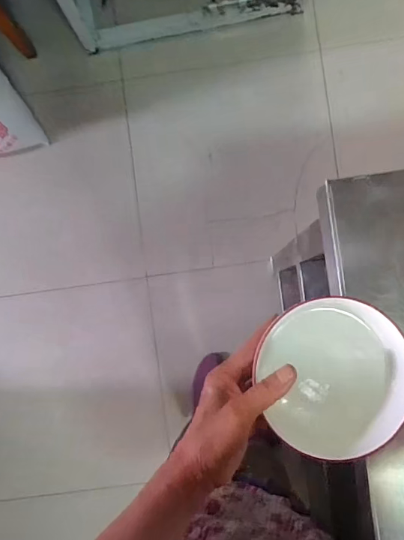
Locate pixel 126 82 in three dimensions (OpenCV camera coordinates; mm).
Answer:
(-233, -578, 1315)

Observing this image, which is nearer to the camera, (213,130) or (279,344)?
(279,344)

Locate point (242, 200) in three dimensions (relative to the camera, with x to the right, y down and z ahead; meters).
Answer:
(0.124, -0.211, 1.282)

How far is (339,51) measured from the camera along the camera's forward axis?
1.311 meters

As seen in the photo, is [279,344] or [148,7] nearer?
[279,344]

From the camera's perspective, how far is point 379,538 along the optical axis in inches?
17.02

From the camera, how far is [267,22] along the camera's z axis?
4.226 ft

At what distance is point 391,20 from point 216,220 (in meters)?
0.835

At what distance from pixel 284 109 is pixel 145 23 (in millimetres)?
506

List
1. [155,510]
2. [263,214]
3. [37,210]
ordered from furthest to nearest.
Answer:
[37,210]
[263,214]
[155,510]

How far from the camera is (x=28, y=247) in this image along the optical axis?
1.438 metres

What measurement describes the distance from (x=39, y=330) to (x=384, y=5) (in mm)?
1509

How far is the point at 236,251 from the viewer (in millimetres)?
1271

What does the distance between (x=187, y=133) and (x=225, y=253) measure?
397 millimetres

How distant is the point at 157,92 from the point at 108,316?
2.479 feet

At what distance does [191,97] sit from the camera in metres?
1.314

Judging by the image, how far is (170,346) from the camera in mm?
1273

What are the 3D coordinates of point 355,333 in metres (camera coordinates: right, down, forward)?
(0.149, 0.062, 0.402)

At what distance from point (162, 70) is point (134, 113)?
0.500 feet

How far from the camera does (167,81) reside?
1.307 m

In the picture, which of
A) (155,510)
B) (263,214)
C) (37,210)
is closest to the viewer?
(155,510)

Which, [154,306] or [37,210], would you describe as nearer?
[154,306]

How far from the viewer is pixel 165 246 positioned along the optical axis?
1.313 meters
